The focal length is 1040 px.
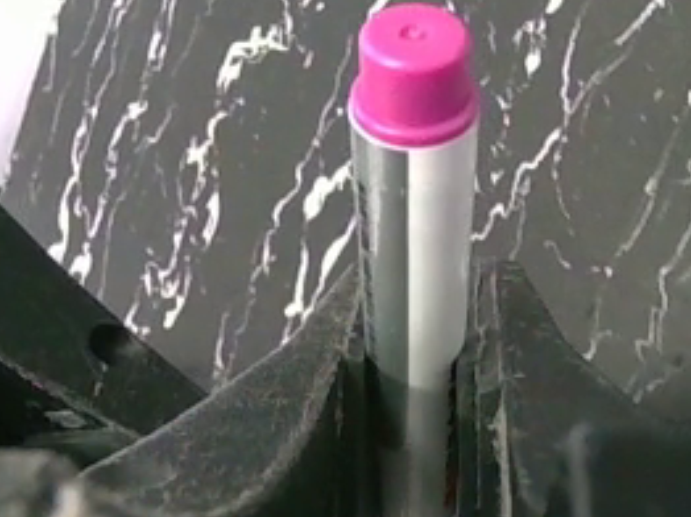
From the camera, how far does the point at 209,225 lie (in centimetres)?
51.7

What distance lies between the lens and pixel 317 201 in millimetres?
445

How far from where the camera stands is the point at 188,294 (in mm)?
529

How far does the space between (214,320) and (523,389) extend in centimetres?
42.1

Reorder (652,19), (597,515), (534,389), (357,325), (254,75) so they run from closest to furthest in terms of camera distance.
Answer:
(597,515)
(534,389)
(357,325)
(652,19)
(254,75)

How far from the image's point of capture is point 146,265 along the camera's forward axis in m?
0.569

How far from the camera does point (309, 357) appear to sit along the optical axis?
0.104 m

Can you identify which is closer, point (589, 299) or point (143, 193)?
point (589, 299)

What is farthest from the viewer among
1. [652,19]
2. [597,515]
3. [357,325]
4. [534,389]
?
[652,19]

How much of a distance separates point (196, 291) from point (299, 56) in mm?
131

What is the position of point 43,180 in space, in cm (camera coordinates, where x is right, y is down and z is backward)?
(-19.3, -5.2, -70.1)

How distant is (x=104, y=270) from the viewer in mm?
612

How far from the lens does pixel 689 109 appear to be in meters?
0.293

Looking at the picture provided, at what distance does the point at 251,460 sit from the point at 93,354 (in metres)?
0.105

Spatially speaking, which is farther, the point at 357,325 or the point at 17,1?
the point at 17,1

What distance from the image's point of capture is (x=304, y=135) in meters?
0.457

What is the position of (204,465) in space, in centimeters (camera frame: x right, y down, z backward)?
(-1.0, 1.5, -7.8)

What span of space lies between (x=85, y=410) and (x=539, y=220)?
0.198 m

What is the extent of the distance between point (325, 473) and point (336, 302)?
50 mm

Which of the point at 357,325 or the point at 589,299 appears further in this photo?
the point at 589,299

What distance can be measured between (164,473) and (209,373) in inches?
17.03

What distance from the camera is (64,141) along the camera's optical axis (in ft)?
2.224

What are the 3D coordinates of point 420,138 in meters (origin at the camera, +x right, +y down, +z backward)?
(0.007, -0.010, -0.088)
